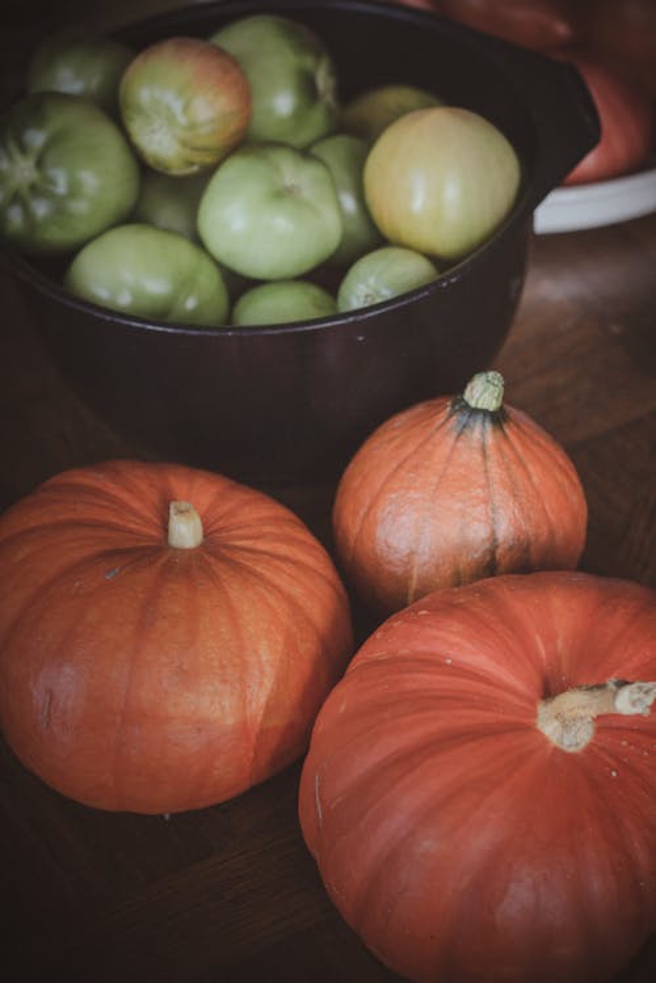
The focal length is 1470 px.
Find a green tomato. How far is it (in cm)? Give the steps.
Pixel: (150, 277)
Edges: (75, 258), (227, 295)
Span in pixels = sqrt((227 - 75)^2 + (295 - 258)^2) = 156 px
True span: about 8.4 cm
Depth = focal length * true span / span in pixels = 1470 * 8.4 / 156 = 79.2 cm
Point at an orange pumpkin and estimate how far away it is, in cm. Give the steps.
Pixel: (457, 498)
Edges: (336, 538), (572, 464)
Span in pixels = sqrt((572 - 336)^2 + (538 - 464)^2) = 247 px
True span: about 12.3 cm
Depth = focal length * true span / span in pixels = 1470 * 12.3 / 247 = 73.2 cm
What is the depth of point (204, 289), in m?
0.804
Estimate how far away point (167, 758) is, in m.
0.674
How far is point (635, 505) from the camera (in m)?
0.847
